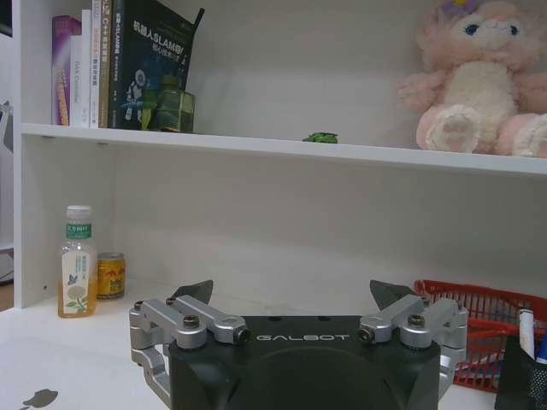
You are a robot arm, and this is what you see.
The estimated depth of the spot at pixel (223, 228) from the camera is 0.766 m.
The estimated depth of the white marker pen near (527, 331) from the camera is 0.440 m.
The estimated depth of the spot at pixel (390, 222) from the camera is 0.674 m.
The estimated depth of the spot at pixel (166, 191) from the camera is 0.795 m.
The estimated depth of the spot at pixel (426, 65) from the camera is 0.563 m.
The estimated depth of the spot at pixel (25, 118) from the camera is 0.593 m.
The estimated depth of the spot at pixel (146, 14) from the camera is 0.618 m.
